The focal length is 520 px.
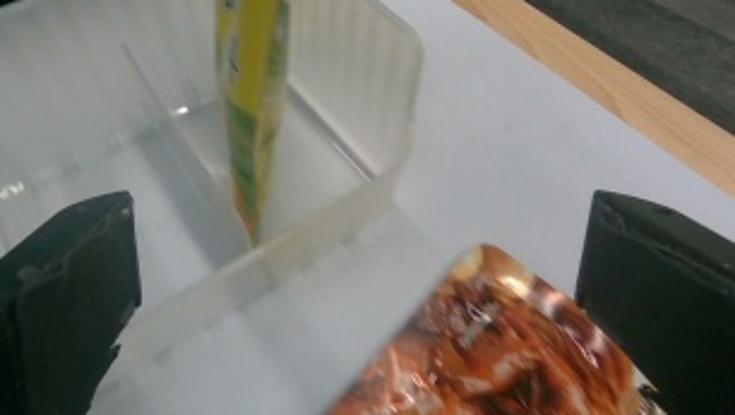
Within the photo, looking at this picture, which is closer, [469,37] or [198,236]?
[198,236]

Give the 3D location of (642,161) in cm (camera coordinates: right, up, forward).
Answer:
(14.5, 2.5, 29.1)

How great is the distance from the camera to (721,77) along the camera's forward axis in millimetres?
1274

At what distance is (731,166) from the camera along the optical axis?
316 millimetres

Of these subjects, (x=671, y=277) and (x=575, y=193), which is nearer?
(x=671, y=277)

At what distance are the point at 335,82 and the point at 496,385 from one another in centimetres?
16.4

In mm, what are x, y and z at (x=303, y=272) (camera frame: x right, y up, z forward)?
(-31, -30, 246)

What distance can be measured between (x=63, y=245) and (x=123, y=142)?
23.7 centimetres

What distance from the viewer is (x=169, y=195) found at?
0.876 ft

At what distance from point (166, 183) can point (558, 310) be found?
201mm

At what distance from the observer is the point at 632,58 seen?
1.304m

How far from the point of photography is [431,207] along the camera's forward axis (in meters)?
0.270

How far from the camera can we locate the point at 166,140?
28.7 centimetres

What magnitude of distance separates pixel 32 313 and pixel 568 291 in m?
0.231

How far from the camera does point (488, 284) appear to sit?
0.240m

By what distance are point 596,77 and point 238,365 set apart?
287 millimetres

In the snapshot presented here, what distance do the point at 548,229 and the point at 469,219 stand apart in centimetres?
3.8

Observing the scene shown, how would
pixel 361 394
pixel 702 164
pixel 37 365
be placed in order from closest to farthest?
pixel 37 365, pixel 361 394, pixel 702 164

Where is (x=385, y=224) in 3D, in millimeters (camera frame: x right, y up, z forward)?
(8, -8, 263)

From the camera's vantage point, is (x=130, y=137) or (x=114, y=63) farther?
(x=130, y=137)

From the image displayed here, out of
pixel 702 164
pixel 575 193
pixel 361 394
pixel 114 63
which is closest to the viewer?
pixel 361 394

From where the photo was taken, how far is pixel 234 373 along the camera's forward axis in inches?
8.69

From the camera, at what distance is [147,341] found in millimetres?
202
